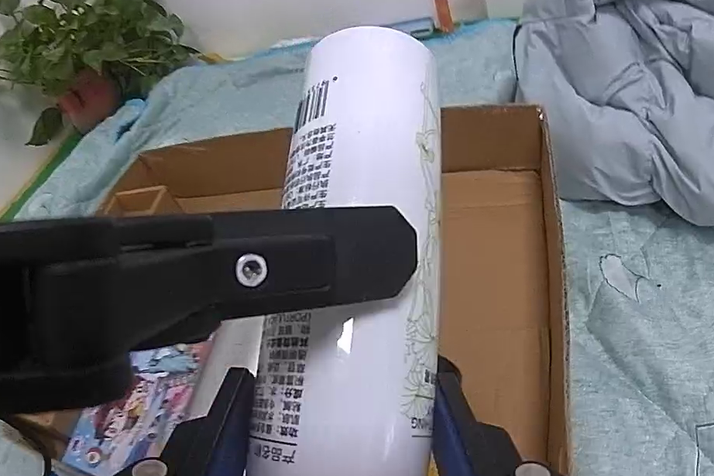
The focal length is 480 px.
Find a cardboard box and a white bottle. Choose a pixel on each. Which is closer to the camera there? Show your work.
Cardboard box: at (501, 268), depth ≈ 34.6 cm
White bottle: at (346, 377), depth ≈ 9.8 cm
Comparison: 9.8 < 34.6
Answer: white bottle
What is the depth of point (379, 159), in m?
0.12
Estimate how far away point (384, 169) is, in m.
0.12
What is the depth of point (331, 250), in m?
0.09
